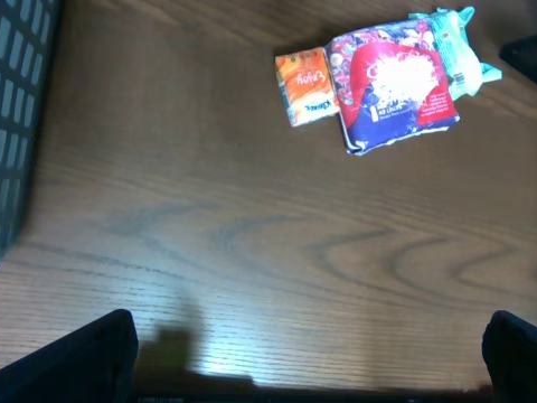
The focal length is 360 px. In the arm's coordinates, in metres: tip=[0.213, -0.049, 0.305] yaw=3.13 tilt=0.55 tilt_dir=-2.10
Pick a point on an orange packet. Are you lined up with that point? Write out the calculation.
Orange packet: pixel (302, 68)
Where the gripper would land: (224, 235)
Gap right in the picture: about 0.076 m
Gap up in the picture: about 0.179 m
Picture right, in the arm's axes = (cos(yaw), sin(yaw)) = (cos(3.13), sin(3.13)) = (-1.000, 0.012)
Picture up, in the arm's axes = (-sin(yaw), cos(yaw)) = (-0.012, -1.000)
Move = gap right * picture right + gap up * picture up = 0.076 * (-1.000, 0.012) + 0.179 * (-0.012, -1.000) = (-0.078, -0.178) m
Target = tip + move = (0.213, -0.049) + (-0.078, -0.178) = (0.135, -0.227) m
Length of the move = sqrt((-0.078)^2 + (-0.178)^2) = 0.194 m
Lined up (within 0.02 m)? 0.194 >= 0.02, so no
